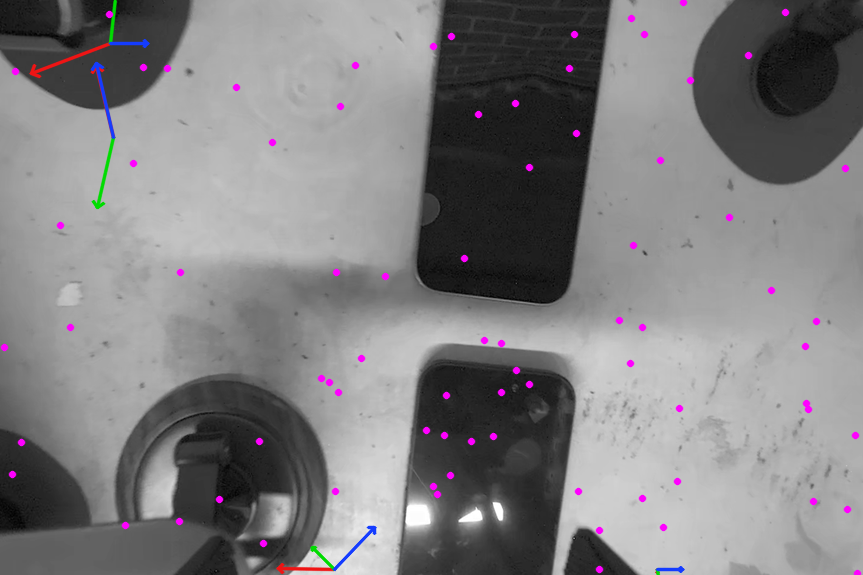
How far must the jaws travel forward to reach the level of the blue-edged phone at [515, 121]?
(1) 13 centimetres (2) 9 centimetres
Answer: 1
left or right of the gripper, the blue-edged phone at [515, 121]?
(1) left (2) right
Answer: 2
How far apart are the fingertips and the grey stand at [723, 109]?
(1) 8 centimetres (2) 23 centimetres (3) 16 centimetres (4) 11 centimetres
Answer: 2
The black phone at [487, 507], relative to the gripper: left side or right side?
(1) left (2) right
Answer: 2
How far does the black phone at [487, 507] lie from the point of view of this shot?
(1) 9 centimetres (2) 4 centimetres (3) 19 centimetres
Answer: 3
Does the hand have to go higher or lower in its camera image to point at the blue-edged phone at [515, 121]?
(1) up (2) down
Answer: 1
